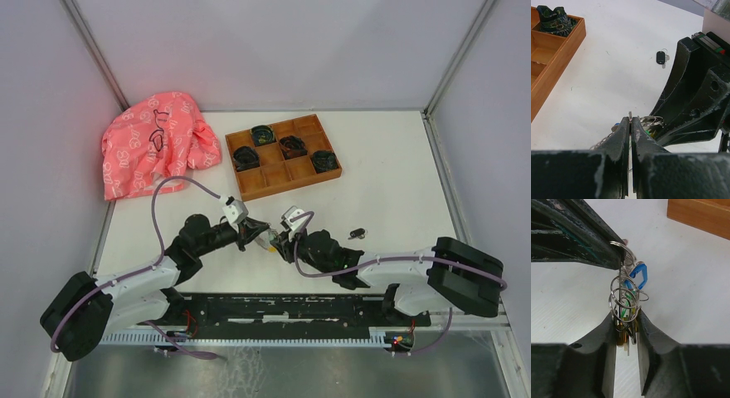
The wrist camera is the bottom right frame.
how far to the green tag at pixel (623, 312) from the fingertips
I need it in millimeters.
28 mm in a straight line.
